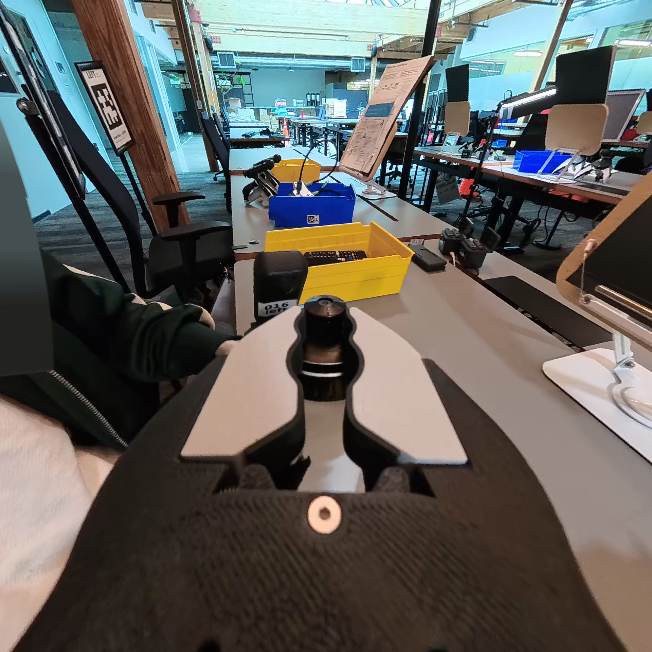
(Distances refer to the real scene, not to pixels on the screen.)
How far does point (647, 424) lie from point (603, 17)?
8.359 metres

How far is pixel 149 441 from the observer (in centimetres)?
6.7

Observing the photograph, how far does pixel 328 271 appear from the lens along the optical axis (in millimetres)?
529

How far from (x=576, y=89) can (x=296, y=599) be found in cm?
229.3

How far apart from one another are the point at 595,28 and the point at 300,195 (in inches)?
311.76

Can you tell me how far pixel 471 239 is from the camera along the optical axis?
751 millimetres

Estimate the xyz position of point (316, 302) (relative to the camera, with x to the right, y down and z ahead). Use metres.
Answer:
(-0.005, -0.012, 0.136)

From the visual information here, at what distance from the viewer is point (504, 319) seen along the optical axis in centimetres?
55.8

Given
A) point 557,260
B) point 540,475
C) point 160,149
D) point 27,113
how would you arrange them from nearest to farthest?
point 540,475 → point 27,113 → point 160,149 → point 557,260

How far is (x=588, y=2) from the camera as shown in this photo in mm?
4803

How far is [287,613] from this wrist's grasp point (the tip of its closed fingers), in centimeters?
11.7

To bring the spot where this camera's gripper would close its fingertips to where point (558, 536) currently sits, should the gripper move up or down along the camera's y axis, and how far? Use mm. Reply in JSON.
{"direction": "down", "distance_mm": 47}

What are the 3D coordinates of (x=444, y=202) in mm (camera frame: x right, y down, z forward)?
(1474, -1537, 3397)

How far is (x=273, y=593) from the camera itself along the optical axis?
0.136ft

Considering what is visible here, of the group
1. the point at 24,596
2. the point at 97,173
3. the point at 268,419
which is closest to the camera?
the point at 268,419

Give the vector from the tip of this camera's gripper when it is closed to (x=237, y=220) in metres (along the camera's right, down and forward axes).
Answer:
(-0.326, -0.381, 0.862)

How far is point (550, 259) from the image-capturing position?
241.1 centimetres

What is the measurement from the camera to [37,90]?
20.78 inches

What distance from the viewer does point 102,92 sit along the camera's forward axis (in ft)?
3.876

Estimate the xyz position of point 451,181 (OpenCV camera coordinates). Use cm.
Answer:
(150.4, -172.7, 326.9)

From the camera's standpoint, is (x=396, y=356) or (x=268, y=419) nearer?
(x=268, y=419)

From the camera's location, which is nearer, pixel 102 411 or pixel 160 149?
pixel 102 411

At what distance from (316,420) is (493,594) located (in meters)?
0.349

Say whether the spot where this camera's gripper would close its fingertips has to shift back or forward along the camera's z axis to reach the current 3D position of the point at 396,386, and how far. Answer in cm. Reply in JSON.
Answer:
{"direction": "back", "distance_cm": 6.2}

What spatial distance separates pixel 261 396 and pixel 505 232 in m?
2.893

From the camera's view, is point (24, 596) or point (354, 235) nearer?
point (24, 596)

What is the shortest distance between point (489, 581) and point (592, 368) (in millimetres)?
577
